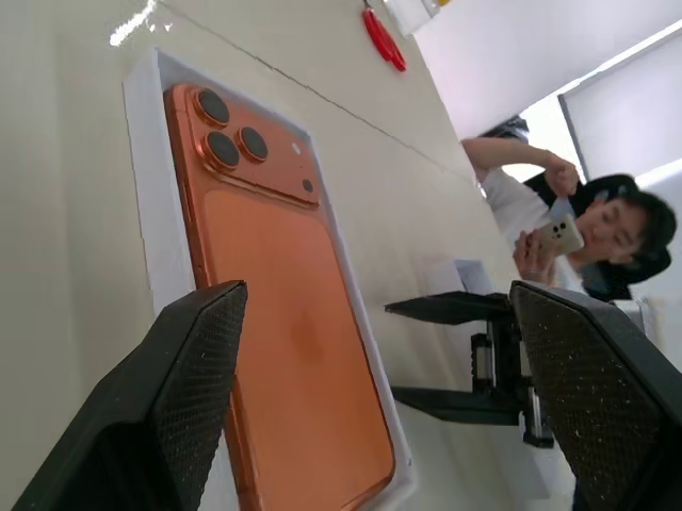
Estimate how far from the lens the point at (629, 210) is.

101.1 centimetres

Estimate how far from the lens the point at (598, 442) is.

6.8 centimetres

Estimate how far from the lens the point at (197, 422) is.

7.0 centimetres

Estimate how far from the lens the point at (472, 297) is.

24.5 centimetres

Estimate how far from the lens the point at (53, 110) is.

13.1 centimetres

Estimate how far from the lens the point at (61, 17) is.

14.7 centimetres

